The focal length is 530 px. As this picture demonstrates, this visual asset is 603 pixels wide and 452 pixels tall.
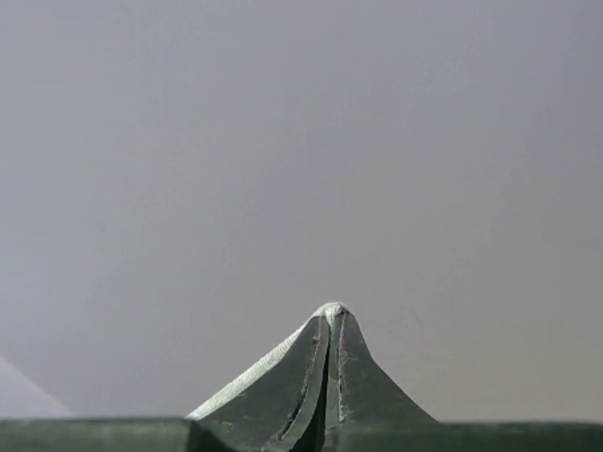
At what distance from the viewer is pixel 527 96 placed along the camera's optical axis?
21.91 inches

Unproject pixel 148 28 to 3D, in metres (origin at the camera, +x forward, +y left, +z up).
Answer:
(0.614, 0.168, 0.218)

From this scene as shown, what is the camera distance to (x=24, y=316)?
2.989 feet

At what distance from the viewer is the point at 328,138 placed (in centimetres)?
63.3

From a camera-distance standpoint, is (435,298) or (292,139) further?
(435,298)

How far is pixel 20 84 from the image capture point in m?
0.685

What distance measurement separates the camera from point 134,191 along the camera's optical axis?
0.732 meters

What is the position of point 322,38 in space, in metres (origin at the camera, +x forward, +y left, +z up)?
(0.580, -0.023, 0.202)

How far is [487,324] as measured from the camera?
2.312 feet

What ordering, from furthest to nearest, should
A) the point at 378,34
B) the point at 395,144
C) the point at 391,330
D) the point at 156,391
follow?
the point at 156,391, the point at 391,330, the point at 395,144, the point at 378,34

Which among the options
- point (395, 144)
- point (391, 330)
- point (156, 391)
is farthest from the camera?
point (156, 391)

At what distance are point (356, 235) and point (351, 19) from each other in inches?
10.31

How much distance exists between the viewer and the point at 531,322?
68.6 cm

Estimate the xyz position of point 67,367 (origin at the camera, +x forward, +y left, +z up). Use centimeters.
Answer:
(95.3, 41.1, -25.0)

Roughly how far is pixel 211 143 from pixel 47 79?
0.208m

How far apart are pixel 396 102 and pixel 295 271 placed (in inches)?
10.81

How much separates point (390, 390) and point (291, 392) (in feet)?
0.055

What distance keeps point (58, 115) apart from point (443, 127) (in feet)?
1.561

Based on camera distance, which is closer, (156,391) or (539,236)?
(539,236)

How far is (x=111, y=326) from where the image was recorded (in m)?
0.874

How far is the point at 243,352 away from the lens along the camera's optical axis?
2.740 ft

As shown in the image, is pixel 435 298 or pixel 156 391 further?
pixel 156 391

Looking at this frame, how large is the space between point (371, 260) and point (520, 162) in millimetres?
228
